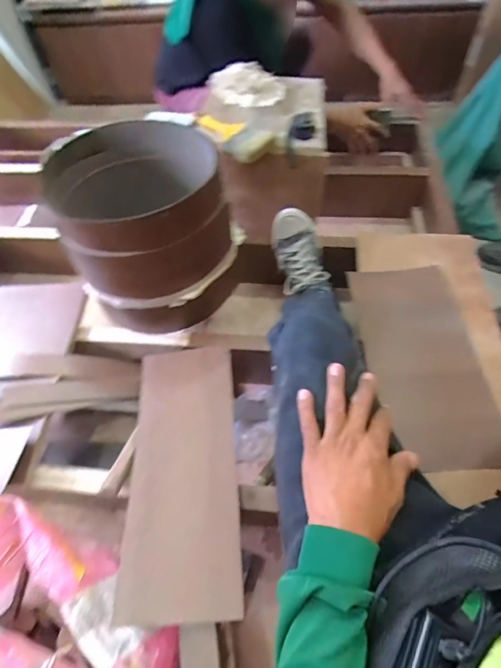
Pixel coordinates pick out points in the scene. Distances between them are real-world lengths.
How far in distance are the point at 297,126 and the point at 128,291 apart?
499 millimetres

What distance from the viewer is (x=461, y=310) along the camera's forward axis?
785 mm

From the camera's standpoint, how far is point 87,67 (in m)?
1.555

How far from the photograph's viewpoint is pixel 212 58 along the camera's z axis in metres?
1.013

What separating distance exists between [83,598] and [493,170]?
1.501 metres

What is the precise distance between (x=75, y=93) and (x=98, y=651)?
196.1cm

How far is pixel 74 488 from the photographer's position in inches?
25.93

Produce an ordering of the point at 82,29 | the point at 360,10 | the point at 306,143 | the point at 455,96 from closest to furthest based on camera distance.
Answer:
1. the point at 306,143
2. the point at 360,10
3. the point at 82,29
4. the point at 455,96

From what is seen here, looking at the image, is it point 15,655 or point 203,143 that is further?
point 203,143

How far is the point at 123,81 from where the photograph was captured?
1.555 meters

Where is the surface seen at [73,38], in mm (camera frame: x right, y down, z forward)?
(-648, -1079, 1443)

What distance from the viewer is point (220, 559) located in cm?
57.9

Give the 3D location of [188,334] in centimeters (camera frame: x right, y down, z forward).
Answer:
(-12.8, 0.2, 81.3)

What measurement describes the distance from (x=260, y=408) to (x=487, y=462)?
16.53 inches

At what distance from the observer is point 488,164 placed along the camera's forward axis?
4.034ft

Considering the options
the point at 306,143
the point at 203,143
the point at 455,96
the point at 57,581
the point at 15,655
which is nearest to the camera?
the point at 15,655

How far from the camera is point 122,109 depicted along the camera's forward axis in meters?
1.731

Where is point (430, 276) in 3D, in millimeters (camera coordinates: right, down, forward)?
(367, -118, 807)

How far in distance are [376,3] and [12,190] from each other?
1.078 meters

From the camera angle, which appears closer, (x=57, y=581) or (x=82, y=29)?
(x=57, y=581)

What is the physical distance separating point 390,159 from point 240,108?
1.856 ft

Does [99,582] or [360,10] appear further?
[360,10]

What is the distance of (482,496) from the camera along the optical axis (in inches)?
23.61
